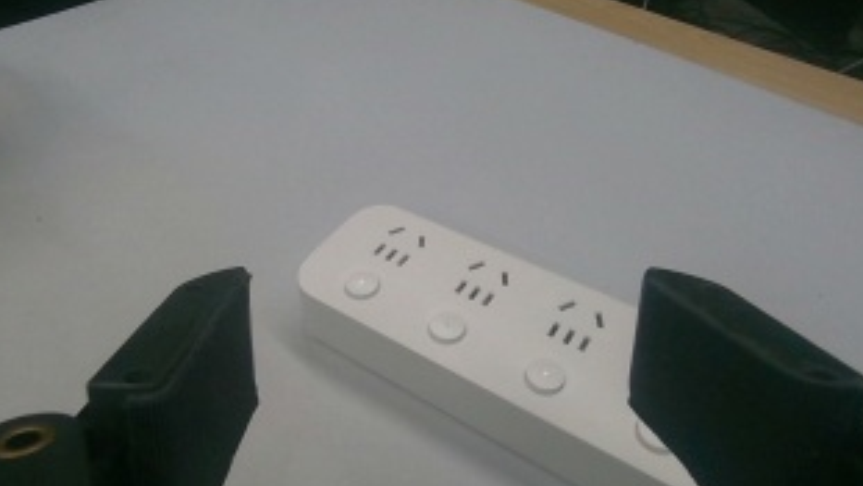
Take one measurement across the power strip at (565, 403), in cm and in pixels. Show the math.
True size ≈ 7.2 cm
Edge pixels: (534, 459), (621, 304)
Apparent size = √((621 - 534)² + (459 - 304)²) = 178 px
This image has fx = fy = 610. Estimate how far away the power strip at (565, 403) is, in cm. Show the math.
Distance = focal length · true size / apparent size = 610 · 7.2 / 178 = 24.7 cm
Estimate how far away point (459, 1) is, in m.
0.524
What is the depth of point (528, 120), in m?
0.396
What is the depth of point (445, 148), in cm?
37.7
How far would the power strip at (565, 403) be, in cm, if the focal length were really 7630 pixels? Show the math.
Distance = focal length · true size / apparent size = 7630 · 7.2 / 178 = 308.6 cm
